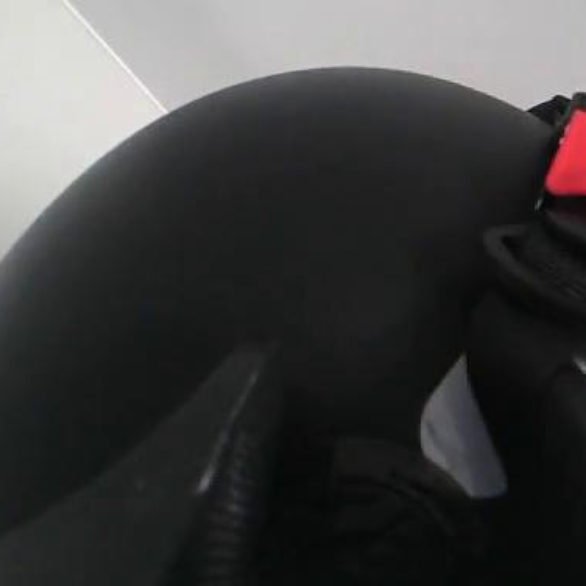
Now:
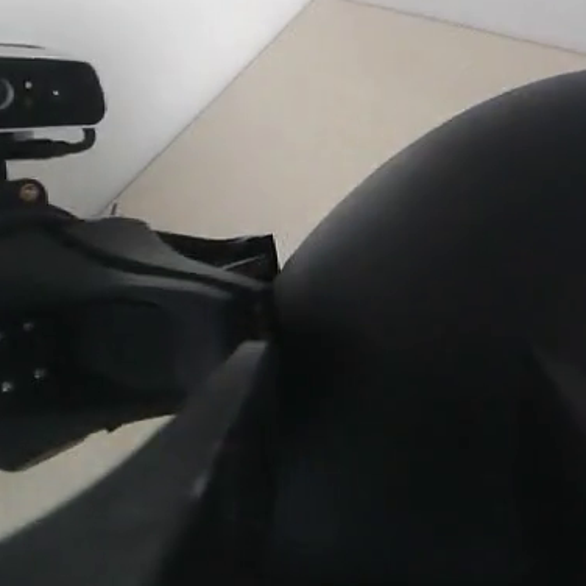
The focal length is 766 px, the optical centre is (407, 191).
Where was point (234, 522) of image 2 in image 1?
on the gripper
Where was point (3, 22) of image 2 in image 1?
out of view
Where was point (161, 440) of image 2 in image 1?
on the gripper
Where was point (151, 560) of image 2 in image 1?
on the gripper
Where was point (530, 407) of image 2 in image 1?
on the gripper
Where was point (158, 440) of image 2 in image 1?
on the gripper
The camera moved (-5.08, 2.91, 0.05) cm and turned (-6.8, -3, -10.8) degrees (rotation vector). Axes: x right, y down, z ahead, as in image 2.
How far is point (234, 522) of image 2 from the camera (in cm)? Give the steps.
Match in image 1: it moves with the camera, so can't triangulate
Estimated depth ≈ 8.8 cm
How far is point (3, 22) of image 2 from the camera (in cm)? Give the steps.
Match in image 1: out of view, so can't triangulate
Estimated depth ≈ 65.6 cm
